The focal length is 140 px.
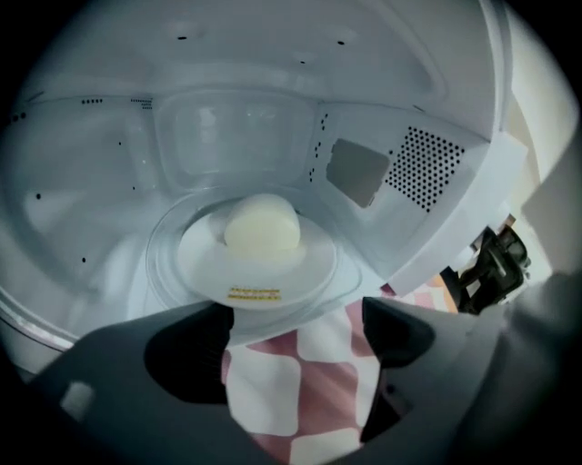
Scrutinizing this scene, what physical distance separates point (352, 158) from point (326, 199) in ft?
0.278

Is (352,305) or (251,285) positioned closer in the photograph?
(251,285)

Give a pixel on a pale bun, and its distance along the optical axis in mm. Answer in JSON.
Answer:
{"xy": [263, 225], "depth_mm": 145}

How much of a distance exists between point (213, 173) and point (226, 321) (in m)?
0.269

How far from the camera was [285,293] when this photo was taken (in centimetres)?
12.6

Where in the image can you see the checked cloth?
[299,382]

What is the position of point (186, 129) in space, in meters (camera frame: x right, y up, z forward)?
(-0.181, 0.175, 0.165)

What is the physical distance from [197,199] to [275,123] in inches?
7.90

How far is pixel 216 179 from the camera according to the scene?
24.5 cm

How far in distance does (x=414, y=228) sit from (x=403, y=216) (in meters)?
0.017

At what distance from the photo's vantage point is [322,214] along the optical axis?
0.733 ft

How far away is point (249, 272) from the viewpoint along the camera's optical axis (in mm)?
138

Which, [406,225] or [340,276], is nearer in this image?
[406,225]

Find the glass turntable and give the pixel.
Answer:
[162,264]

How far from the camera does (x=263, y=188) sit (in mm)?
261

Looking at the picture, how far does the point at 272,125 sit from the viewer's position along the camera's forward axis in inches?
8.47

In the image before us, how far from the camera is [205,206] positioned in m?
0.205

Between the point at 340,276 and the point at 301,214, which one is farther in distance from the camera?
the point at 301,214

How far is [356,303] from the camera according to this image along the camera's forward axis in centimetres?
16.9

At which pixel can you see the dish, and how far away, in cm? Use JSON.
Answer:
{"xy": [265, 268], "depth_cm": 14.5}

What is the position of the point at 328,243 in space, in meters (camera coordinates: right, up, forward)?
(0.048, -0.016, 0.180)
